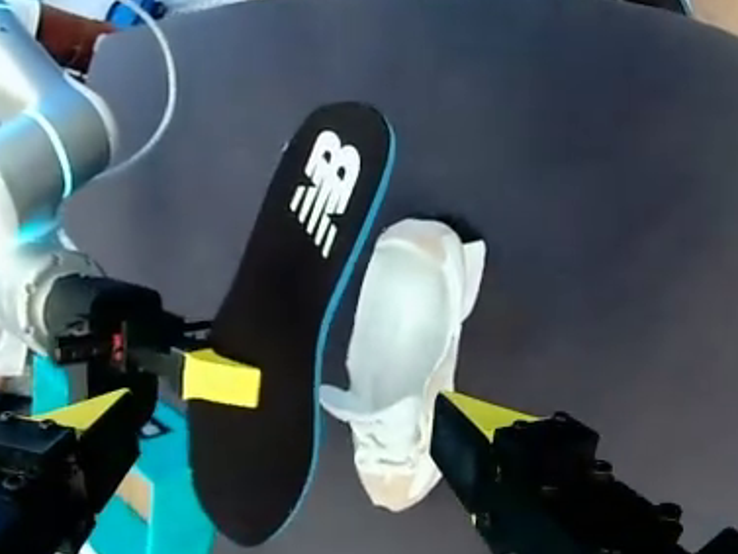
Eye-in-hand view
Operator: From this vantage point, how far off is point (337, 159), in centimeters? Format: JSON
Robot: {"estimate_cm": 19.7}
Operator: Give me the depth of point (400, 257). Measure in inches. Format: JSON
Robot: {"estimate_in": 13.0}
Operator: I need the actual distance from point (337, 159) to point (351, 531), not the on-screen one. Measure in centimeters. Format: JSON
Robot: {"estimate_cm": 45.0}
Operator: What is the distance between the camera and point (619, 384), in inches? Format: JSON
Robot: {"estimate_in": 13.3}
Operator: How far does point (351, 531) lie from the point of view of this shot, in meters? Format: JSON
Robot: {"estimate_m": 0.447}
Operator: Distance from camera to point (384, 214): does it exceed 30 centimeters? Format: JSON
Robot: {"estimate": true}
